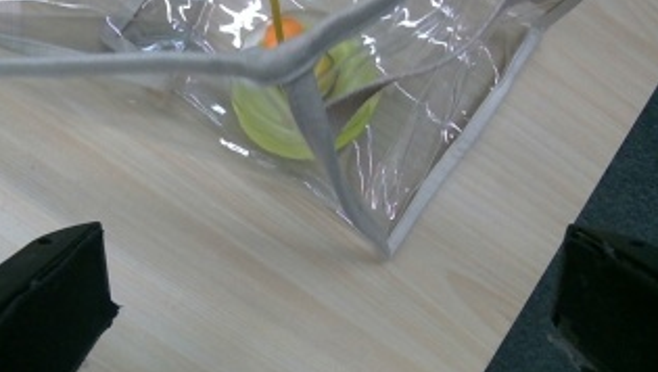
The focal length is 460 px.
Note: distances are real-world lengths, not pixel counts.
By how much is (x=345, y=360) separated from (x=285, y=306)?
5.6cm

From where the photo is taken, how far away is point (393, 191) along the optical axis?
1.043 ft

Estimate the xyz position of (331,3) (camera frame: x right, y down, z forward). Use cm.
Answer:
(0.1, -12.9, 33.0)

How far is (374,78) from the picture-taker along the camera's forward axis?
12.81 inches

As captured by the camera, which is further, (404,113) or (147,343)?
(404,113)

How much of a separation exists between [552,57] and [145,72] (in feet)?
0.940

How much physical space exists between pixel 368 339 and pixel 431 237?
0.083 metres

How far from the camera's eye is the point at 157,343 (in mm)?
290

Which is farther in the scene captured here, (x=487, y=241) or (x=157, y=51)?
(x=487, y=241)

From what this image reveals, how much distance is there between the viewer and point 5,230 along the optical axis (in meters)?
0.283

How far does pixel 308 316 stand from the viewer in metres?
0.305

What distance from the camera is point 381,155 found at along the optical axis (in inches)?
12.60

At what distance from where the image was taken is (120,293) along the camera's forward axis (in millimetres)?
289

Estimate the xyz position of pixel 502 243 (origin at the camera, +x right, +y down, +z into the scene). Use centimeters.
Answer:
(12.1, 4.1, 32.9)

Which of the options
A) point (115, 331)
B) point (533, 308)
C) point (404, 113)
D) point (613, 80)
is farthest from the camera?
point (533, 308)

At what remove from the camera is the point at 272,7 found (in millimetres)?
315

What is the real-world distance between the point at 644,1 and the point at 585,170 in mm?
134

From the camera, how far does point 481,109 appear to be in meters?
0.333

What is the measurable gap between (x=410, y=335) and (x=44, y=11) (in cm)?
33.6

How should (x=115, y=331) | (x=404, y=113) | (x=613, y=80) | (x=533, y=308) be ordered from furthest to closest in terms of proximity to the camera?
1. (x=533, y=308)
2. (x=613, y=80)
3. (x=404, y=113)
4. (x=115, y=331)

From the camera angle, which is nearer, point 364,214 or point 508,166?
point 364,214

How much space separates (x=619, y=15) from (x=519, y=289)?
0.214 metres

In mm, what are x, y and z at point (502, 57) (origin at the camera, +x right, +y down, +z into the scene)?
(122, -91, 339)
